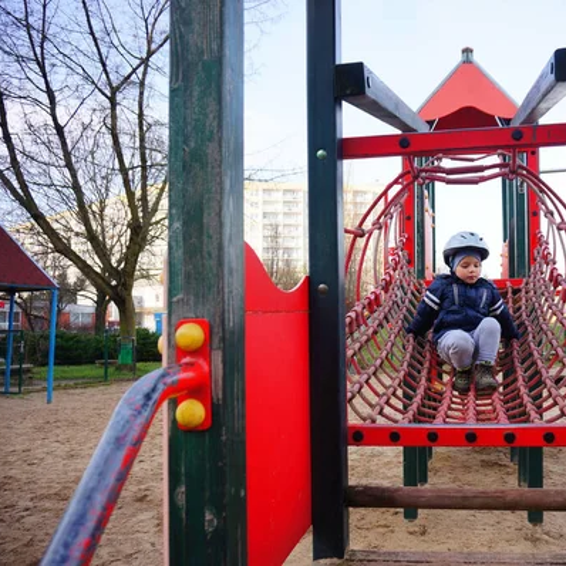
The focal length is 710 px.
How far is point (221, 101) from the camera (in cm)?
171.9
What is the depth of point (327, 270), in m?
2.247
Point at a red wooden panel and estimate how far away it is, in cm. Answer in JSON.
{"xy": [472, 434], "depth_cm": 225.4}
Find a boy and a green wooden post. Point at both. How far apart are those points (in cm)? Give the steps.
Boy: pixel (465, 314), depth: about 333.5 cm
Green wooden post: pixel (417, 454), depth: about 381.5 cm
Gap across the image: about 79.8 cm
Depth gap = 381.5 - 333.5 = 48.0 cm
Total distance = sqrt(gap across the image^2 + depth gap^2) = sqrt(79.8^2 + 48.0^2) = 93.1 cm
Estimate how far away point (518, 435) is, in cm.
224.2
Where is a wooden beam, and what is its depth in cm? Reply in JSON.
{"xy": [472, 499], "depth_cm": 225.5}
